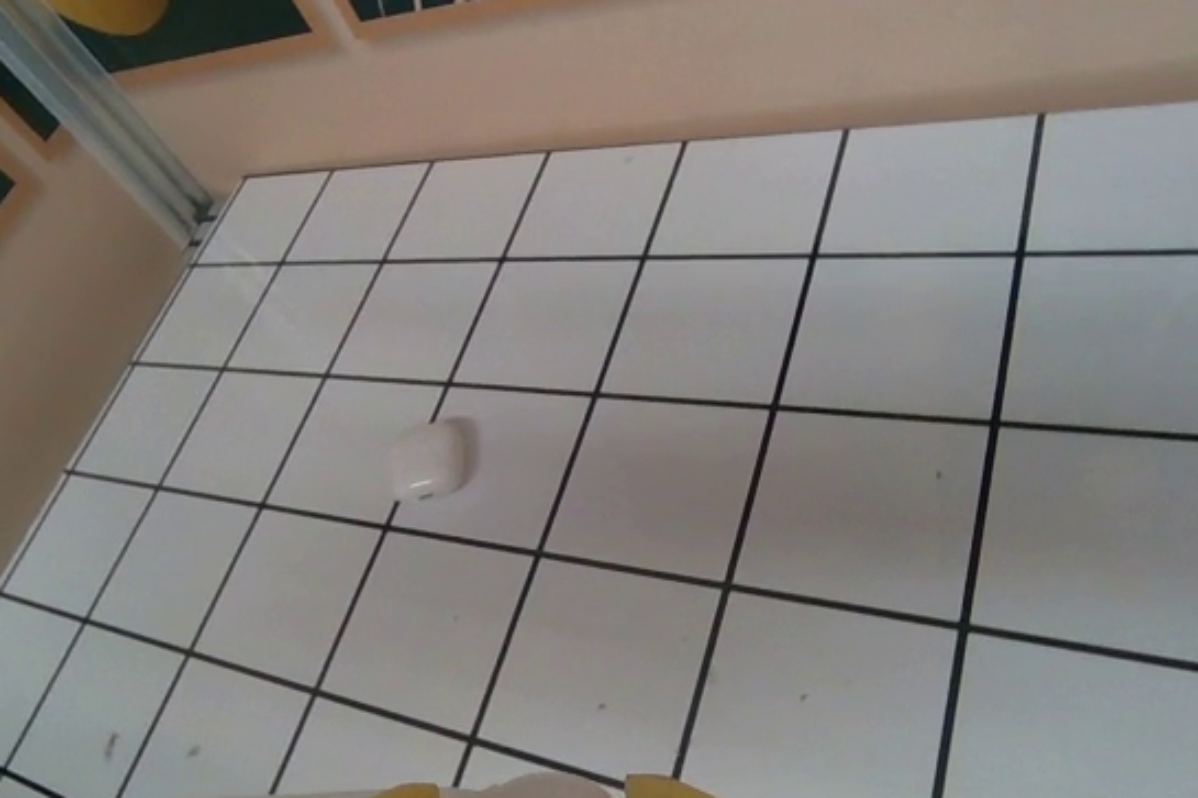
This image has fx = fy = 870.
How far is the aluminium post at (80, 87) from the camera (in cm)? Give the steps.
Physical span ~ 5.5 cm
Opposite edges: (53, 114), (102, 67)
Span in the image = sqrt((102 - 53)**2 + (114 - 67)**2) = 68 px
Depth = focal length * physical span / span in the image = 870 * 5.5 / 68 = 70.4 cm
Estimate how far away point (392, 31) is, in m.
0.570
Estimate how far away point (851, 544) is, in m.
0.390
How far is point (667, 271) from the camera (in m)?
0.512
